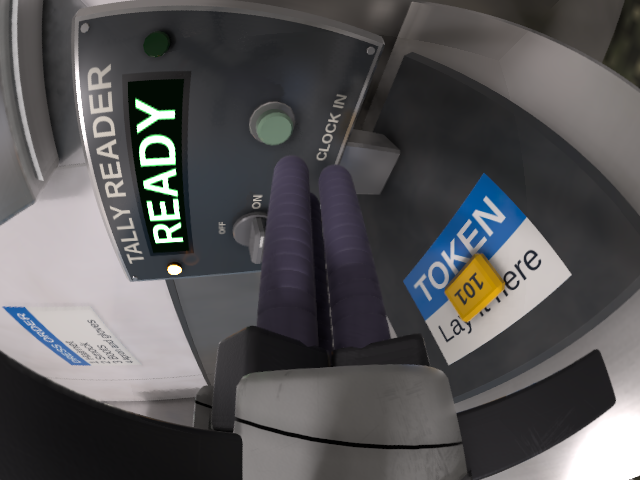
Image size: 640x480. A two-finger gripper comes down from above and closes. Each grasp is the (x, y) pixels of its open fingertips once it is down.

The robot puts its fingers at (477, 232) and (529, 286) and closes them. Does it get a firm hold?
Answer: No

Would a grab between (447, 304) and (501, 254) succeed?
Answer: Yes

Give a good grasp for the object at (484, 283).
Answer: [[455, 259], [496, 316]]

